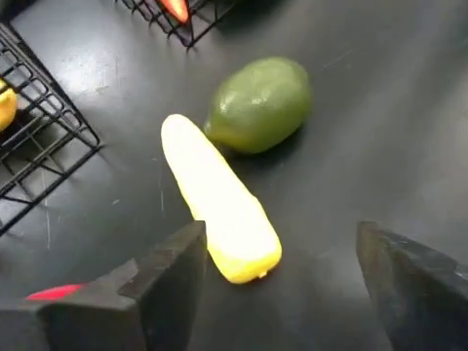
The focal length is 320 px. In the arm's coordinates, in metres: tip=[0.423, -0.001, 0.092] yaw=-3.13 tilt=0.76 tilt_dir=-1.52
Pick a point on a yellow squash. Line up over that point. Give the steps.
Yellow squash: pixel (220, 216)
Going straight down, the gripper lands at: (278, 264)
Error right in the image ≈ -0.031 m
Error up in the image ≈ 0.023 m
Image right, in the arm's axes = (cos(yaw), sin(yaw)) = (cos(-3.13), sin(-3.13)) = (-1.000, -0.012)
Image up, in the arm's axes = (-sin(yaw), cos(yaw)) = (0.012, -1.000)
Move = error right * image right + error up * image up = -0.031 * (-1.000, -0.012) + 0.023 * (0.012, -1.000) = (0.031, -0.023) m
New position = tip + move = (0.423, -0.001) + (0.031, -0.023) = (0.454, -0.024) m
Length of the move = sqrt(0.031^2 + (-0.023)^2) = 0.039 m
Lined up before moving (within 0.02 m)? 0.039 >= 0.02, so no
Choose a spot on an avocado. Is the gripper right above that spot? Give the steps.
Avocado: pixel (259, 103)
Going straight down, the gripper lands at: (278, 264)
Error right in the image ≈ -0.008 m
Error up in the image ≈ 0.089 m
Image right, in the arm's axes = (cos(yaw), sin(yaw)) = (cos(-3.13), sin(-3.13)) = (-1.000, -0.012)
Image up, in the arm's axes = (-sin(yaw), cos(yaw)) = (0.012, -1.000)
Move = error right * image right + error up * image up = -0.008 * (-1.000, -0.012) + 0.089 * (0.012, -1.000) = (0.009, -0.089) m
New position = tip + move = (0.423, -0.001) + (0.009, -0.089) = (0.432, -0.090) m
Length of the move = sqrt(0.009^2 + (-0.089)^2) = 0.089 m
Lined up (within 0.02 m)? 0.089 >= 0.02, so no
